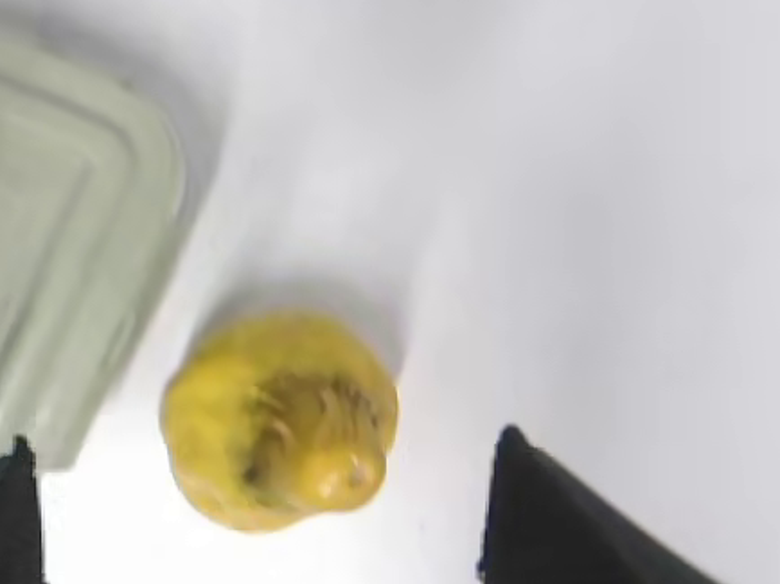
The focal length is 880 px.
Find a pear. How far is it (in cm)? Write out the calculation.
Pixel: (283, 421)
Edge pixels: (163, 440), (398, 395)
Span in pixels = √((398 - 163)² + (440 - 395)²) = 239 px
Actual span ≈ 7.7 cm
Depth = focal length × actual span / span in pixels = 880 × 7.7 / 239 = 28.4 cm
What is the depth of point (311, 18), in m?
0.317
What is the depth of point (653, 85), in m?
0.317
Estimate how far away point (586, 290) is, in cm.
31.7
